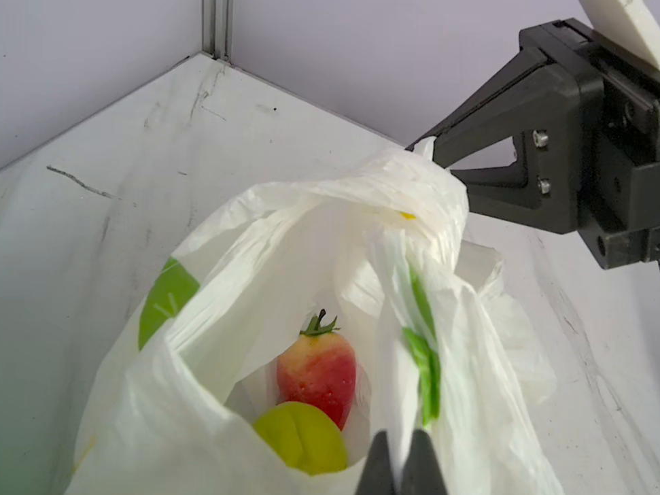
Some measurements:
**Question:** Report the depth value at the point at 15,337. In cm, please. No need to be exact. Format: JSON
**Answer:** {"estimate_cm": 39}

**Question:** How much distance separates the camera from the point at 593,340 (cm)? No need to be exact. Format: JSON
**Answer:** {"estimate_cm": 47}

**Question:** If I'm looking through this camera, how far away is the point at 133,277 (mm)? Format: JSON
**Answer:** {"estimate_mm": 432}

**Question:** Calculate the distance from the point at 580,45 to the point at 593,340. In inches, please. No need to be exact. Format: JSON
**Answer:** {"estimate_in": 15}

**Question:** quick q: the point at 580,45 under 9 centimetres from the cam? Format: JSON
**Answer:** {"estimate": false}

